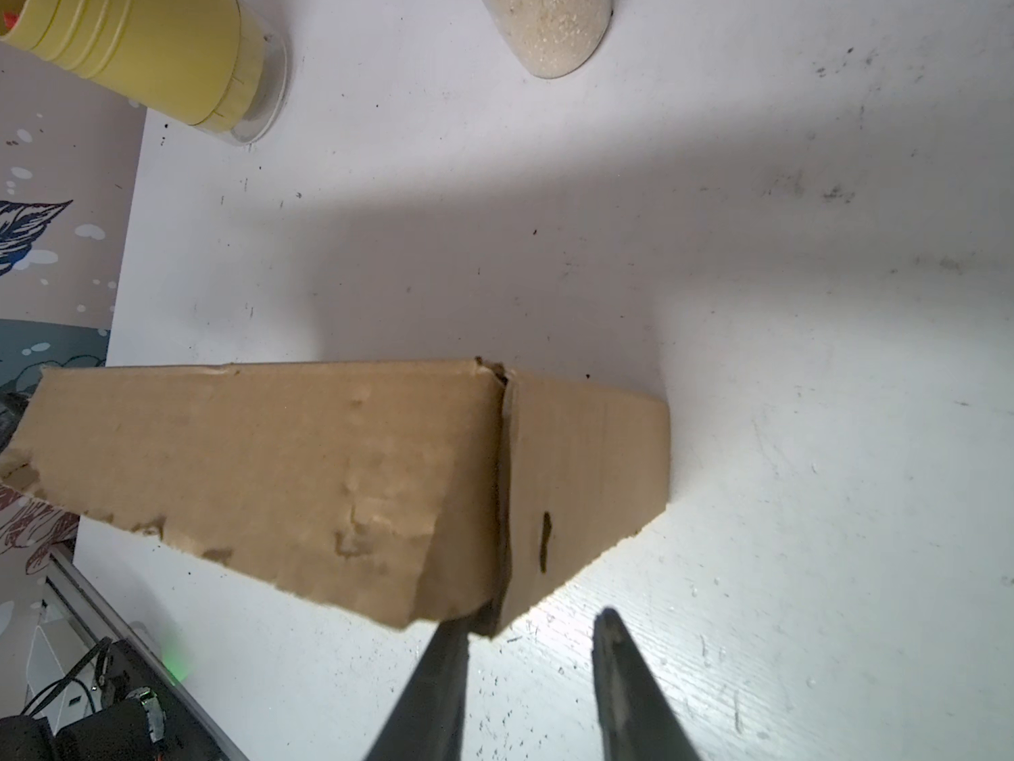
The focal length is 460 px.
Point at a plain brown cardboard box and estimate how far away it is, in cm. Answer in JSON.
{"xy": [419, 488], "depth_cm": 9.0}
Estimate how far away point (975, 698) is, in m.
0.175
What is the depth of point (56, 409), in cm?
19.9
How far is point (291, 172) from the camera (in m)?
0.401
